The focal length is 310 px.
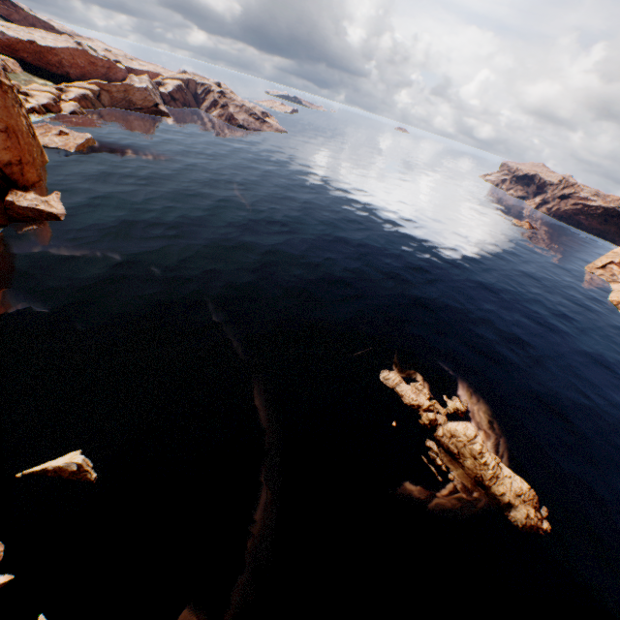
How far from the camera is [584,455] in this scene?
32.0 metres

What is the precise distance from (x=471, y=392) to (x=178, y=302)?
3461 centimetres

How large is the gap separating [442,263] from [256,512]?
2275 inches

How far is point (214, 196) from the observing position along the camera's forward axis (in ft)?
201

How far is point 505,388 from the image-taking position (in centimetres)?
3722

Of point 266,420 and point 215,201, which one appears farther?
point 215,201

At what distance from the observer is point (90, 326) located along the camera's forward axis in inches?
1152

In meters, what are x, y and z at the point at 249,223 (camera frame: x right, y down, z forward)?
(-10.86, -15.56, 55.62)

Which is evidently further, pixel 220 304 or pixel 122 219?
pixel 122 219

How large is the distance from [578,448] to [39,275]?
59.8m

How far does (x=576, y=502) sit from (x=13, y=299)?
5490cm

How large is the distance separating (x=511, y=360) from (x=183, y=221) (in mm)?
52854

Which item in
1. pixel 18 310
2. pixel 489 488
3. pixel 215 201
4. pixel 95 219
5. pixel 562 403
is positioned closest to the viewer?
pixel 489 488

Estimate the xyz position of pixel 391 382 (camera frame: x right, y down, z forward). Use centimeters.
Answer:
(867, 765, 3284)

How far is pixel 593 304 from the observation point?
218ft

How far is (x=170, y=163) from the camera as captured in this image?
230ft

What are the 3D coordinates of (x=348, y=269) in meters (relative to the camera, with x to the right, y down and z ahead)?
(6.31, -6.63, 51.09)

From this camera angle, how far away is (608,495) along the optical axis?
28859 mm

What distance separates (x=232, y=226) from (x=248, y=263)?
12.1 metres

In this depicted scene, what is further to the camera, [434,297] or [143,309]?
[434,297]

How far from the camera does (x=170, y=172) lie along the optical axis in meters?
65.3

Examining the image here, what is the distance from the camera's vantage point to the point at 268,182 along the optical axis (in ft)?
252

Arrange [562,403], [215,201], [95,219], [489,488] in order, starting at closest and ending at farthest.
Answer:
1. [489,488]
2. [562,403]
3. [95,219]
4. [215,201]
